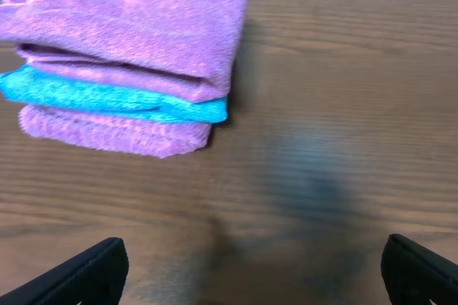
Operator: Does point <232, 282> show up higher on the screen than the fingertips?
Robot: no
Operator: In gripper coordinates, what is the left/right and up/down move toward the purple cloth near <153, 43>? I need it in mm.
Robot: left: 56 / up: 57
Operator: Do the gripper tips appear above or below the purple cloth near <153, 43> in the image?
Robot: below
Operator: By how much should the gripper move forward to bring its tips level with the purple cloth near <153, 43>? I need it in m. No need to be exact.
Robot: 0.10
